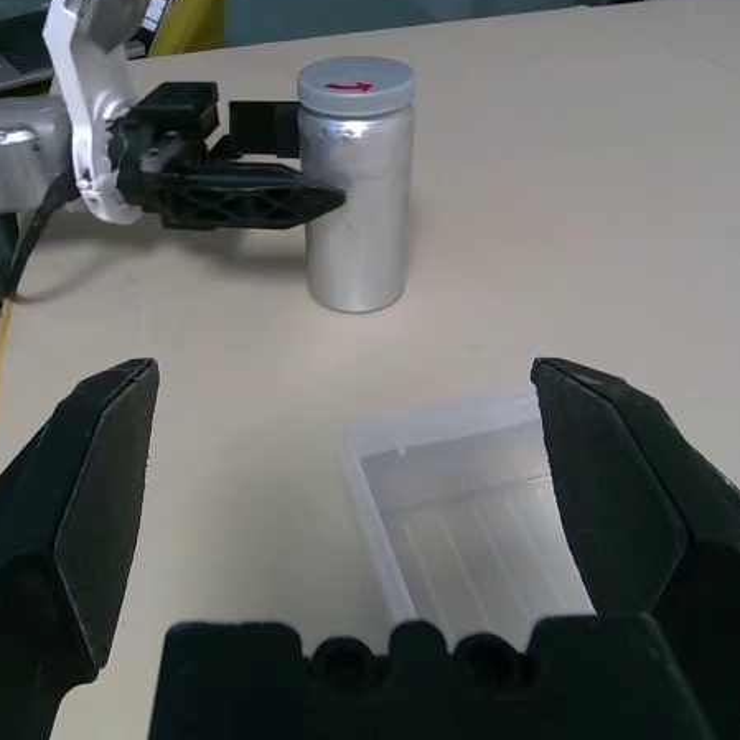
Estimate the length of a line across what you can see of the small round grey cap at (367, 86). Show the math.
True size ≈ 5.2 cm
Opposite edges: (297, 86), (414, 86)
Size in pixels = 414 - 297 = 117 px
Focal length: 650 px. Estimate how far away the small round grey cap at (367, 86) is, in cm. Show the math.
Distance = focal length × true size / size in pixels = 650 × 5.2 / 117 = 28.9 cm
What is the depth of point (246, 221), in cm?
31.4
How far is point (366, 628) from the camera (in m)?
0.201
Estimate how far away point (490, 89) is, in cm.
59.4
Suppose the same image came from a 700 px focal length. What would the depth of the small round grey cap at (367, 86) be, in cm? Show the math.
Distance = focal length × true size / size in pixels = 700 × 5.2 / 117 = 31.1 cm
